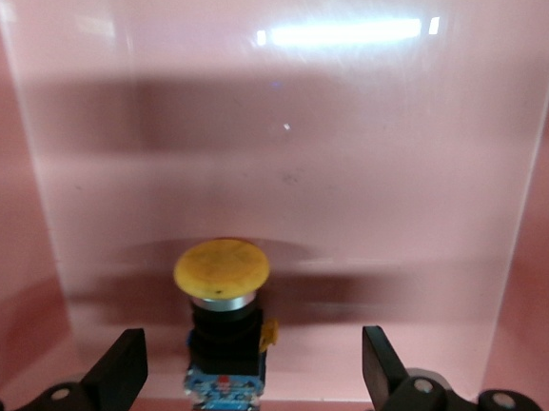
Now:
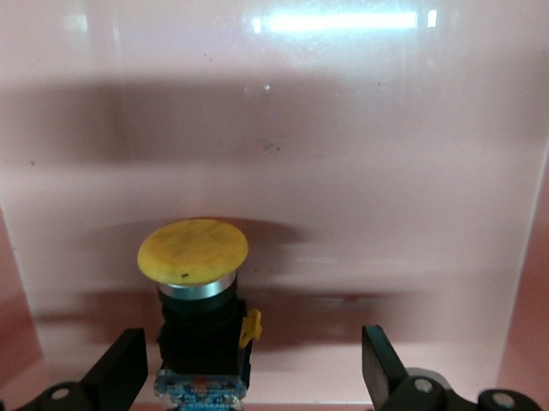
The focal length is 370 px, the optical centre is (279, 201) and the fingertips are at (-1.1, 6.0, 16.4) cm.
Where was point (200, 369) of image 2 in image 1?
[224, 370]
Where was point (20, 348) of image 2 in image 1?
[53, 325]
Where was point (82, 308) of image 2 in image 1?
[110, 292]
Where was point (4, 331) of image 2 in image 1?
[39, 309]
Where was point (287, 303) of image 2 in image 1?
[298, 308]
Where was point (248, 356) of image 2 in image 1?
[265, 358]
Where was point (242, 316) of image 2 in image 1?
[260, 324]
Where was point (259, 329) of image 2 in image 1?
[276, 336]
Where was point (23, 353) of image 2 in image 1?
[55, 330]
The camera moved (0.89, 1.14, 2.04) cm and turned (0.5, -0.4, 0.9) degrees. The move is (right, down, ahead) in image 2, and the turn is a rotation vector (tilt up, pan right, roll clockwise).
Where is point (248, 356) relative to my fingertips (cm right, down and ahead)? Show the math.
Match in image 1: (265, 358)
Lens distortion: small
With the camera's turn undone = (265, 358) rotated by (-0.5, 0.4, -0.9) degrees = (270, 362)
Disparity in x = 270 − 248 = 22 px
Pixels from centre = 270 − 279 = -9 px
Depth = (focal length × move right − pixels from centre × move ahead) / disparity = (370 × 0.89 − (-9) × 2.04) / 22 = (329.3 − (-18.36)) / 22 = 347.66 / 22 = 15.8 cm
Right of the camera = (x − centre x) × depth / focal length = (248 − 279) × 15.8 / 370 = -1.3 cm
Down from the camera = (y − centre y) × depth / focal length = (356 − 201) × 15.8 / 370 = 6.6 cm
Offset = (right, down, depth) − fingertips = (-1.3, 6.6, 15.8) − (-1.1, 6.0, 16.4) = (-0.2, 0.6, -0.6) cm
If I closed now, would that point be between the fingertips? yes
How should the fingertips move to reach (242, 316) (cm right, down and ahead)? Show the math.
Match in image 1: (260, 324)
Lens distortion: small
With the camera's turn undone = (260, 324) rotated by (-0.5, 0.4, -0.9) degrees = (265, 328)
Disparity in x = 265 − 242 = 23 px
Pixels from centre = 265 − 279 = -14 px
Depth = (focal length × move right − pixels from centre × move ahead) / disparity = (370 × 0.89 − (-14) × 2.04) / 23 = (329.3 − (-28.56)) / 23 = 357.86 / 23 = 15.6 cm
Right of the camera = (x − centre x) × depth / focal length = (242 − 279) × 15.6 / 370 = -1.6 cm
Down from the camera = (y − centre y) × depth / focal length = (316 − 201) × 15.6 / 370 = 4.8 cm
Offset = (right, down, depth) − fingertips = (-1.6, 4.8, 15.6) − (-1.1, 6.0, 16.4) = (-0.5, -1.2, -0.8) cm
If I closed now, would that point be between the fingertips? maybe
